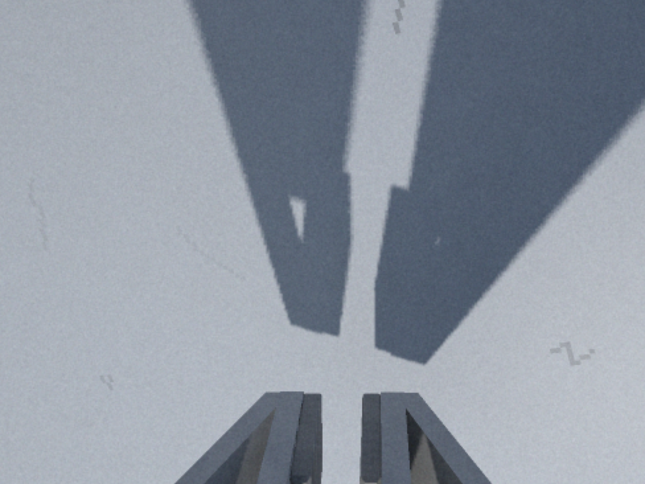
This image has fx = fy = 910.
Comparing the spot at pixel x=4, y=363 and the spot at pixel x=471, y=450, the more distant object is the spot at pixel x=4, y=363.
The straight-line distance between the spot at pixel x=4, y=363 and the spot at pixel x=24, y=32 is 55 millimetres.
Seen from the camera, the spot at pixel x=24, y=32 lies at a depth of 121 millimetres.
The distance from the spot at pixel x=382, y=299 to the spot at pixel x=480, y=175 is 22 millimetres.
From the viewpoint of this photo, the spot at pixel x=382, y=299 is 120 millimetres away.
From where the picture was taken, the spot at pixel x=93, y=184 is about 127 millimetres away.
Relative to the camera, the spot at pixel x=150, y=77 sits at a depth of 117 millimetres.
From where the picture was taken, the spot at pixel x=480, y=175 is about 108 millimetres away.
